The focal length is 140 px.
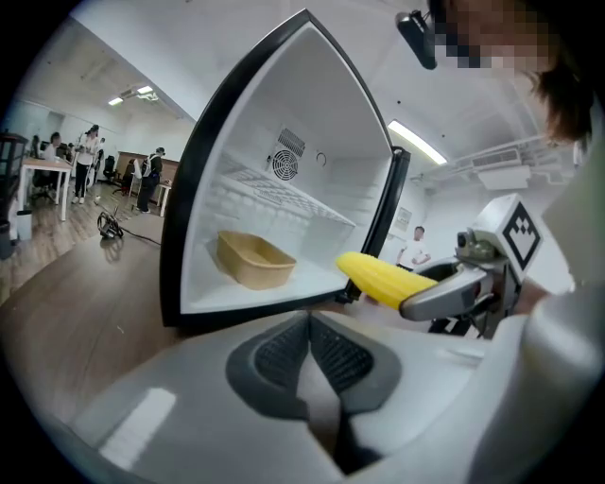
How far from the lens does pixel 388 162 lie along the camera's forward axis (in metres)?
0.355

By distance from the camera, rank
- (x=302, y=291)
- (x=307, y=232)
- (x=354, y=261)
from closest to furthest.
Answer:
1. (x=354, y=261)
2. (x=302, y=291)
3. (x=307, y=232)

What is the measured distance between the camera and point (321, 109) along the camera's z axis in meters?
0.272

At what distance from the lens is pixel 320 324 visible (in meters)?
0.088

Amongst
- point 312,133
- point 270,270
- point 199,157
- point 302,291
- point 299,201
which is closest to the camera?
point 199,157

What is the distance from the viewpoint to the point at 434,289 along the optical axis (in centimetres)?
10.1

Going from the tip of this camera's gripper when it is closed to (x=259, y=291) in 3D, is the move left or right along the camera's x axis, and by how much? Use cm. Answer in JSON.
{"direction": "left", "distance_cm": 8.3}

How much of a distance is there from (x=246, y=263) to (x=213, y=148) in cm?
15.3

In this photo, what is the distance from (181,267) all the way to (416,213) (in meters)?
4.719

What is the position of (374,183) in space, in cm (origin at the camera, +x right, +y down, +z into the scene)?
(20.3, -16.7, 37.7)

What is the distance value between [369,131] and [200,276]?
48.0 centimetres

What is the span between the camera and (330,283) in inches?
14.90

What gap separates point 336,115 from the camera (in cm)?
28.1

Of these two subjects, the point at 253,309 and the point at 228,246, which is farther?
the point at 228,246

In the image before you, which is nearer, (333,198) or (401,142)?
(333,198)

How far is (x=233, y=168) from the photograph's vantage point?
0.188 metres

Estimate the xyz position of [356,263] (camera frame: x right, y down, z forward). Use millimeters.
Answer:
(61, 27, 164)

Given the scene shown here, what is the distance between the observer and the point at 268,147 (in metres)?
0.324

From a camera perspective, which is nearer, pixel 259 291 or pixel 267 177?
pixel 267 177

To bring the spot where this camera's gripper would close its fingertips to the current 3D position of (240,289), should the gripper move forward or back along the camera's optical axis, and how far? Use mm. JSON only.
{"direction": "forward", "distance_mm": 93}

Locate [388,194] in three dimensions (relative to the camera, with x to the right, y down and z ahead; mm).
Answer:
(239, -136, 369)

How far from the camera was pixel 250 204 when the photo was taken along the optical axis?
0.354m

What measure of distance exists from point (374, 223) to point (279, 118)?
392 millimetres

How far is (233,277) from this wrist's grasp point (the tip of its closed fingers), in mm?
169

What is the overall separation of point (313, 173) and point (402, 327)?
57.5 centimetres

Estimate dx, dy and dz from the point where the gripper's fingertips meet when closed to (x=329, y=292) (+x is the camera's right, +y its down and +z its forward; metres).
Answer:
(0.052, 0.077, 0.234)
